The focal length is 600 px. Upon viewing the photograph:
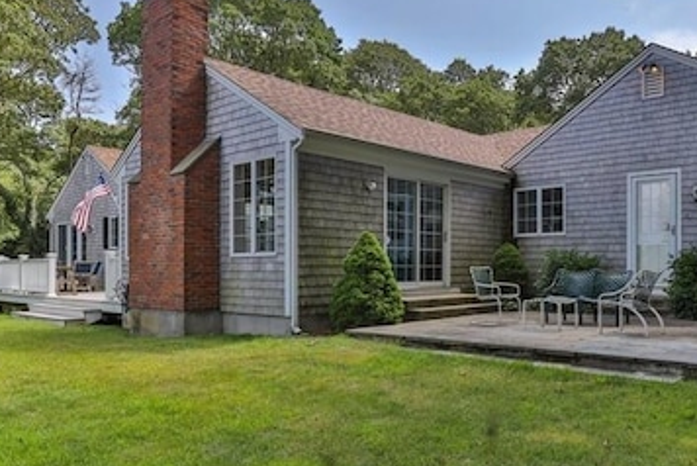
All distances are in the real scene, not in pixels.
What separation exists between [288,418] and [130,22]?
2772cm

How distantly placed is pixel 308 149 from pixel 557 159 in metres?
5.36

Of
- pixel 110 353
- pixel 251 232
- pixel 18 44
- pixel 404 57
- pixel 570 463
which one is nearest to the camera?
pixel 570 463

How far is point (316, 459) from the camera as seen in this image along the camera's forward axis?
3.59m

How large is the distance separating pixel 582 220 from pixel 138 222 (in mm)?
8027

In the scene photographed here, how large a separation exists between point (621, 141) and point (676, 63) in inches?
62.8

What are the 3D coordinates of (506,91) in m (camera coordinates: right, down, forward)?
(9.03, -8.02, 33.49)

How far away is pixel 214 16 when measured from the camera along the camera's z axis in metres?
25.5

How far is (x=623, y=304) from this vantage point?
22.3 ft

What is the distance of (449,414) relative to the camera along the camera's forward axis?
4.38 metres

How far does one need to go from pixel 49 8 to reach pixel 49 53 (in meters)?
2.44

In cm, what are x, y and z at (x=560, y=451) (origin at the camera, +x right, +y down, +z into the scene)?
(130, 134, 345)

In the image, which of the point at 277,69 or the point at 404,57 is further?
the point at 404,57

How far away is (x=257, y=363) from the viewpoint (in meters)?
6.87

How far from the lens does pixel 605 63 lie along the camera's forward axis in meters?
28.6

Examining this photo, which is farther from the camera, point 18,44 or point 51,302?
point 18,44

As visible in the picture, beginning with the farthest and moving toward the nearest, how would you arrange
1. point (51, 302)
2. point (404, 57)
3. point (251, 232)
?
point (404, 57), point (51, 302), point (251, 232)

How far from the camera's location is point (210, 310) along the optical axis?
10.1 m

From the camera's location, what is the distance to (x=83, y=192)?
2260cm

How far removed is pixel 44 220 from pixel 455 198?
70.2ft

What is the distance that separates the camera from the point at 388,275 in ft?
29.8

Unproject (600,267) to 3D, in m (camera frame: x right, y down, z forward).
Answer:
(4.71, 0.64, 10.62)

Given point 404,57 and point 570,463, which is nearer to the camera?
point 570,463
